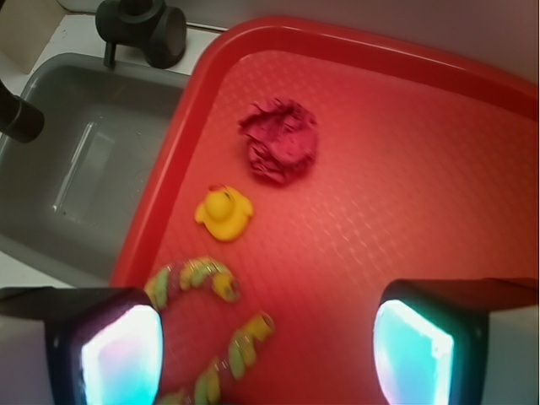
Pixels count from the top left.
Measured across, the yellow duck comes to 3.1 cm.
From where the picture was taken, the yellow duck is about 17.1 cm away.
